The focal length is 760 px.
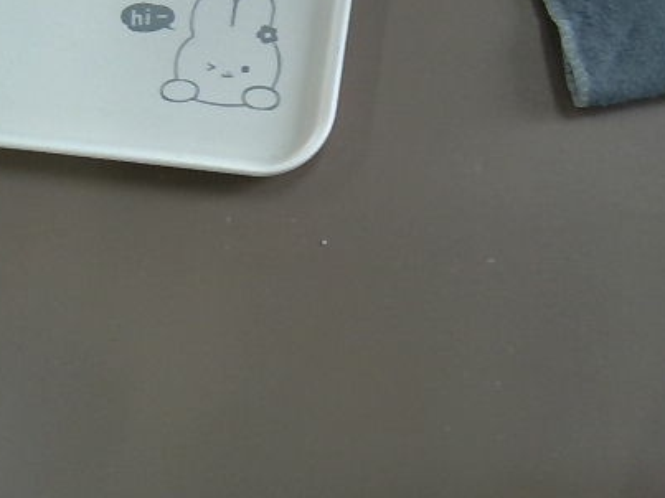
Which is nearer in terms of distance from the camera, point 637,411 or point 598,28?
point 637,411

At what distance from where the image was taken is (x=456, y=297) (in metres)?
0.340

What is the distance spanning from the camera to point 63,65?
382 mm

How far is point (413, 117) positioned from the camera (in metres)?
0.359

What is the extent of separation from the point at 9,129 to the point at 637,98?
300mm

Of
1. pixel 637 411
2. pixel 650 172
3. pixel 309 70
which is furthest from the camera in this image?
pixel 309 70

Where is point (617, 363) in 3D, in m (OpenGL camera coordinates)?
(0.120, -0.048, -0.328)

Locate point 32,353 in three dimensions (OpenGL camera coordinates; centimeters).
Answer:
(-14.2, -4.9, -35.3)

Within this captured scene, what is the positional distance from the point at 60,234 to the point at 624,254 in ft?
0.853

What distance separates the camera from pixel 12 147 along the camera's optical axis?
368 mm

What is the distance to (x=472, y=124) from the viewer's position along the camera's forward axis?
1.168ft

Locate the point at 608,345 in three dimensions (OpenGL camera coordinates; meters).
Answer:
(0.117, -0.041, -0.330)

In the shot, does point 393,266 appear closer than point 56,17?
Yes

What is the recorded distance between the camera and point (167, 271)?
355 mm

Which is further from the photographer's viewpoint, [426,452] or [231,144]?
[231,144]

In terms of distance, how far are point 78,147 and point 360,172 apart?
137 mm

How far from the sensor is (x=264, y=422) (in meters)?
0.336

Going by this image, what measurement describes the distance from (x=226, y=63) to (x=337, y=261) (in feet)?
0.374

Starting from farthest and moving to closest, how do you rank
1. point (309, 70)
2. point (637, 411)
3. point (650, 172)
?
point (309, 70) > point (650, 172) > point (637, 411)

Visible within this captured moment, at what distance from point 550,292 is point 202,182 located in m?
0.167

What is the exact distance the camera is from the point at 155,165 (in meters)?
0.367

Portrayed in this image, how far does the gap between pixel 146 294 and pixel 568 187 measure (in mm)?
199

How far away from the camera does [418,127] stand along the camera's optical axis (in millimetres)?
358
